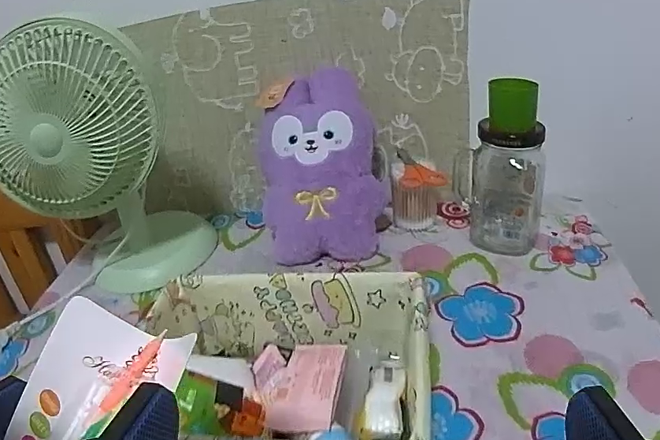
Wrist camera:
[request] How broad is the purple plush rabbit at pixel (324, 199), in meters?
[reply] about 0.124 meters
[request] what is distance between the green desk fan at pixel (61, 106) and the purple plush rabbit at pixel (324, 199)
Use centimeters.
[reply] about 29.0 centimeters
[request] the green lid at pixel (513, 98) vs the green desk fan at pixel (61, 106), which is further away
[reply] the green lid
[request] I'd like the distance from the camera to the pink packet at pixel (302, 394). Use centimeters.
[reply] about 29.3 centimeters
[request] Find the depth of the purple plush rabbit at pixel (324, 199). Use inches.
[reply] about 20.4 inches
